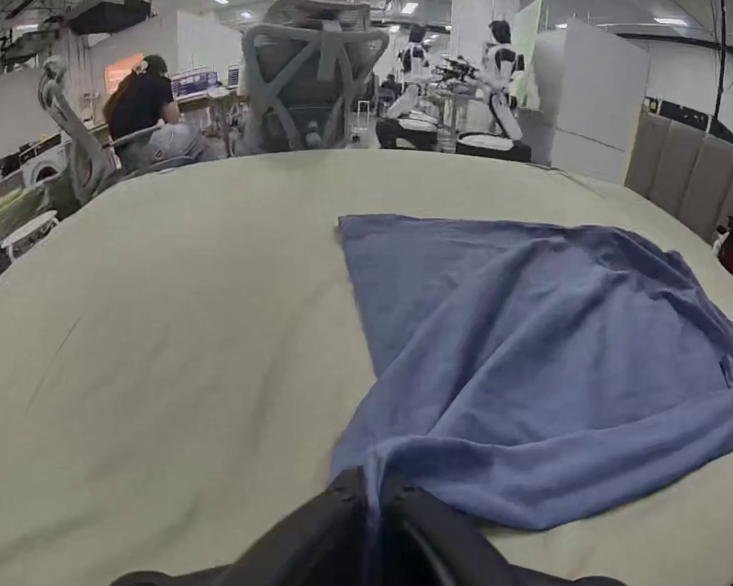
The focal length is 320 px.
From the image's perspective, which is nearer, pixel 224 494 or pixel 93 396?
pixel 224 494

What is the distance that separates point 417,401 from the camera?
0.651 ft

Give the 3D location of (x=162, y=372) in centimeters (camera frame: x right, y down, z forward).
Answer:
(-16.6, 6.0, 22.0)

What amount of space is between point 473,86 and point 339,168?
3114 millimetres

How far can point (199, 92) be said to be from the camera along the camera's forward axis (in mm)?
1575

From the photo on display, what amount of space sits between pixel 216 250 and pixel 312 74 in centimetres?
87.9

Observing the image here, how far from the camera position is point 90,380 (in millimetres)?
206

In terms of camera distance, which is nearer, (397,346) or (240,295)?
(397,346)

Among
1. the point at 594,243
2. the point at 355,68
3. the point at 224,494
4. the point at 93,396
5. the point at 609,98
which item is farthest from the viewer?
the point at 609,98

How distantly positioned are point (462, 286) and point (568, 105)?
3.32 m

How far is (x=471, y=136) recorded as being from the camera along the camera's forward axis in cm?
274.6

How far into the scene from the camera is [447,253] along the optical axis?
36.7 centimetres

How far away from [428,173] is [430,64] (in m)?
3.18

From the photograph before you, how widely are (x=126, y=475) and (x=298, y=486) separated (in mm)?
118

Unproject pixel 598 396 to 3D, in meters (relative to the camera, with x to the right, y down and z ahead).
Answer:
(0.183, 0.076, 0.198)

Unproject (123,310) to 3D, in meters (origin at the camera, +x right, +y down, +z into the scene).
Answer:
(-0.268, 0.011, 0.290)

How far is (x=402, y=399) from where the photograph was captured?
0.653 ft

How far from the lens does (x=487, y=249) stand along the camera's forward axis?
1.241ft

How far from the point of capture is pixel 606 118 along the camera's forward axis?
91.65 inches

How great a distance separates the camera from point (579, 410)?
0.19m

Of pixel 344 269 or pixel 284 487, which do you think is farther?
pixel 344 269

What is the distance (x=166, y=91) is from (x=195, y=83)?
1.507 ft

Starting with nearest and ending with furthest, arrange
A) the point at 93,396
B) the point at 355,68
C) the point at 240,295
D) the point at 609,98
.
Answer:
the point at 93,396
the point at 240,295
the point at 355,68
the point at 609,98
